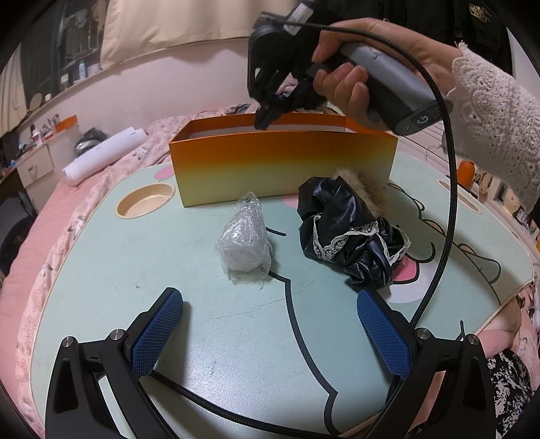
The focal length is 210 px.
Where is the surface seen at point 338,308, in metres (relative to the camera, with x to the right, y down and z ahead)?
(0.041, 0.050, 0.114)

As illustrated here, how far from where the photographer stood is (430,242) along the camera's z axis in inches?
6.39

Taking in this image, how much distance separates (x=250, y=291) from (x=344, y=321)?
6.1cm

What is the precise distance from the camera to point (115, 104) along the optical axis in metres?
0.928

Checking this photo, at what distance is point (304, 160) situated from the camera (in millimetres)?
187

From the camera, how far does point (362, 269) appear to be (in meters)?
0.113

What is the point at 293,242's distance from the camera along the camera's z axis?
0.160 meters

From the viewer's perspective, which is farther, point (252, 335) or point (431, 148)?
point (431, 148)

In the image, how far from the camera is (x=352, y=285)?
126mm

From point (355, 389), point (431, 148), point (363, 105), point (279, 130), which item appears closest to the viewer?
point (355, 389)

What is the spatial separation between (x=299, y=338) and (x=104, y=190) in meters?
0.669

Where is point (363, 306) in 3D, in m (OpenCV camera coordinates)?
(0.052, 0.045, 0.101)

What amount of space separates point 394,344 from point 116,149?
4.142 feet

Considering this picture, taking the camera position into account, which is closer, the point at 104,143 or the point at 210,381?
the point at 210,381

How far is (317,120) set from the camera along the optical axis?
10.85 inches

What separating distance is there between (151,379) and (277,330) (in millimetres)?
77

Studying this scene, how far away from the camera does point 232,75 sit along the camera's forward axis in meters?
1.107
